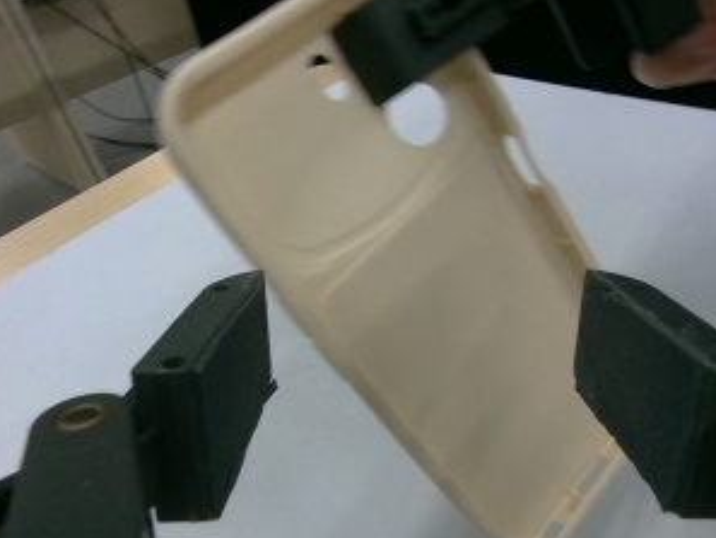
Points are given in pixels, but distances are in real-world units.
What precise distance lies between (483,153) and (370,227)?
43 millimetres

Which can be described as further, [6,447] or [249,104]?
[6,447]

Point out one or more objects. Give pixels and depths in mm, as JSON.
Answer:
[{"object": "case", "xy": [415, 259], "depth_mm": 143}]

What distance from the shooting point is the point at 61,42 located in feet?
4.746

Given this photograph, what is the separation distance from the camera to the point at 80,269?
14.09 inches

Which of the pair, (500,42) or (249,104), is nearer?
(249,104)

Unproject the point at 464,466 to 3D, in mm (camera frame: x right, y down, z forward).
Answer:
(31, 58, 153)

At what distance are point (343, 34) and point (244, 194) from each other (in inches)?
1.80

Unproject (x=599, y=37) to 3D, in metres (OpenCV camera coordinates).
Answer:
(0.074, -0.071, 0.156)

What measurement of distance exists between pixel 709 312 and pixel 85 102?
7.671ft

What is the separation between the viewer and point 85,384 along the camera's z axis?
0.280m

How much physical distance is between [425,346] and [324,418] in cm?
11.8

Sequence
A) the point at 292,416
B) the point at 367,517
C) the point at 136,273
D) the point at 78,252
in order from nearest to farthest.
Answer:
the point at 367,517 < the point at 292,416 < the point at 136,273 < the point at 78,252

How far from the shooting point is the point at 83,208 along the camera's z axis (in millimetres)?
458

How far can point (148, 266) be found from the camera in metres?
0.352

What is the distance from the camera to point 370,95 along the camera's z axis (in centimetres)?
13.2

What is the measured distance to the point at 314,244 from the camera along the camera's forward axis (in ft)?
0.428

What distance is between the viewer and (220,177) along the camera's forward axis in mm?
119
